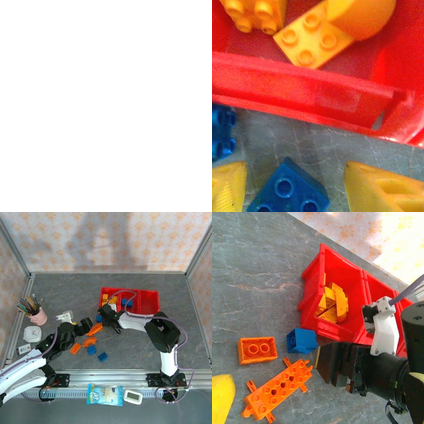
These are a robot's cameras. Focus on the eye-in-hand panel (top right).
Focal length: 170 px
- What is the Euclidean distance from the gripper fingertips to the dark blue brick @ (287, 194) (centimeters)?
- about 1.4 centimeters
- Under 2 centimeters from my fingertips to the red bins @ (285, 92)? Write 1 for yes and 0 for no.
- 0
